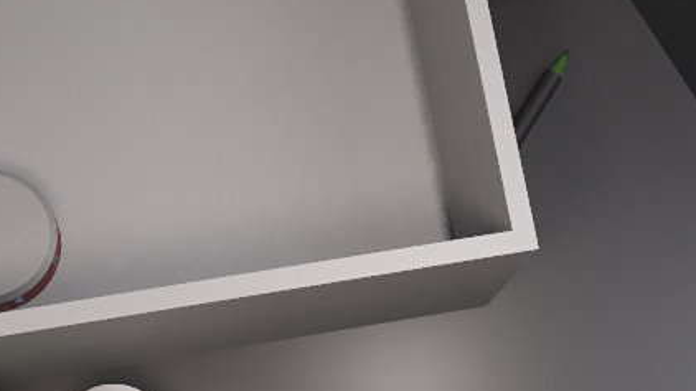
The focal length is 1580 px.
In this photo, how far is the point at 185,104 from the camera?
103.0 centimetres

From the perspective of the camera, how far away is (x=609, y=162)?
1047mm

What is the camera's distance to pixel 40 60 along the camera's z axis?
40.53 inches

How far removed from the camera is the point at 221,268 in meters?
1.005

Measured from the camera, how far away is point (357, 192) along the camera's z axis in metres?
1.025

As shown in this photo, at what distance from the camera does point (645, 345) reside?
1.018 metres

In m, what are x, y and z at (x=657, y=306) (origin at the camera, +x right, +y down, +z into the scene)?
(0.202, 0.072, 1.025)

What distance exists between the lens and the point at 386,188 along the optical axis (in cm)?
102.7

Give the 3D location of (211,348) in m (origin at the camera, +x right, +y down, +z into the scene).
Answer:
(-0.085, 0.096, 0.982)

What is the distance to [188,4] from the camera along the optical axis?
3.436 feet

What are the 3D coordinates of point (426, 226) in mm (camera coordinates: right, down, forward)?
(51, 20, 1023)

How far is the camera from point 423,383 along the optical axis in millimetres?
1000
